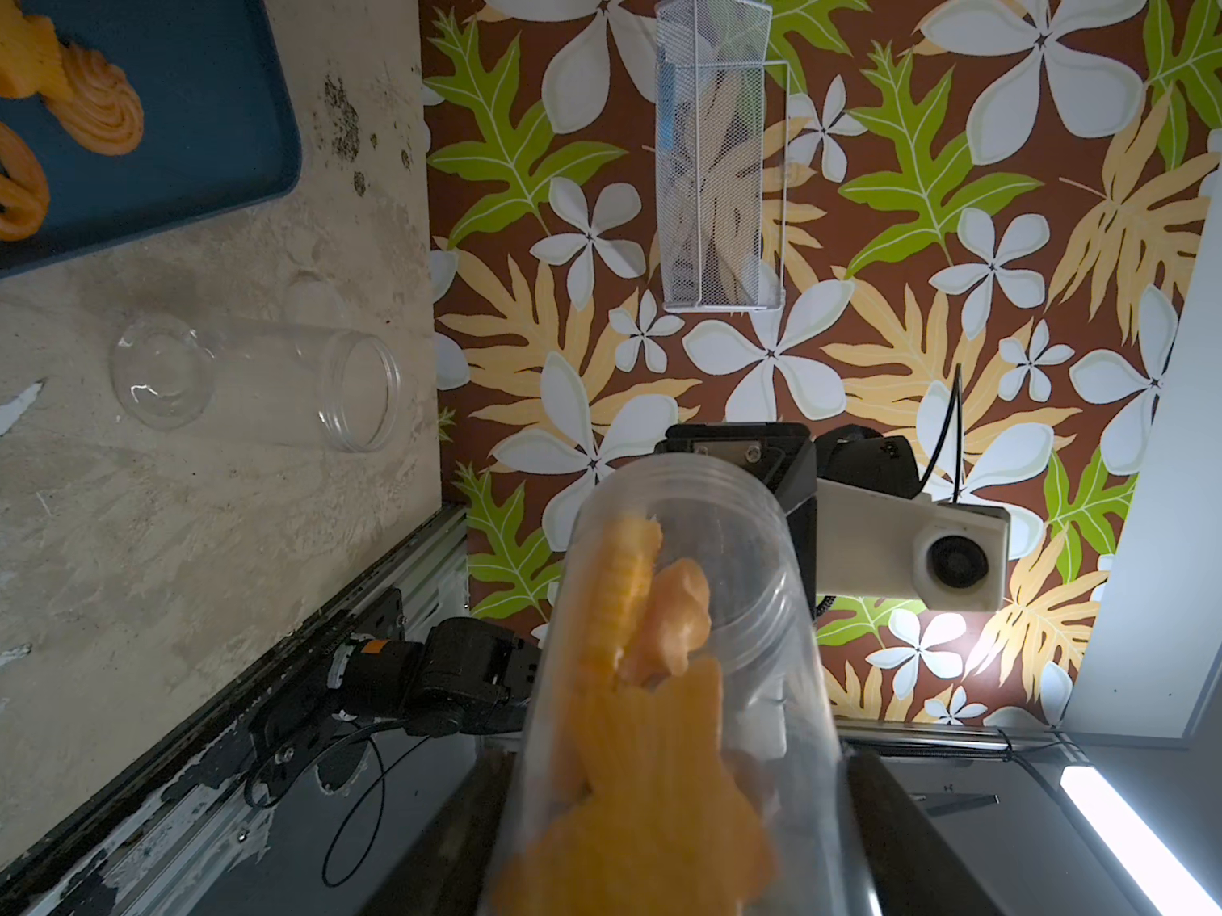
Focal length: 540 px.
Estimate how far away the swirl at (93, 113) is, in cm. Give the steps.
Actual span ≈ 3.9 cm
Opposite edges: (82, 145), (111, 64)
Span in the image = √((111 - 82)² + (145 - 64)²) = 86 px
Distance from the camera = focal length · actual span / span in the image = 540 · 3.9 / 86 = 24.5 cm
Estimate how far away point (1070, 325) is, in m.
0.691
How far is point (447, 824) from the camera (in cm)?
7.6
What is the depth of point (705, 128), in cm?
64.7
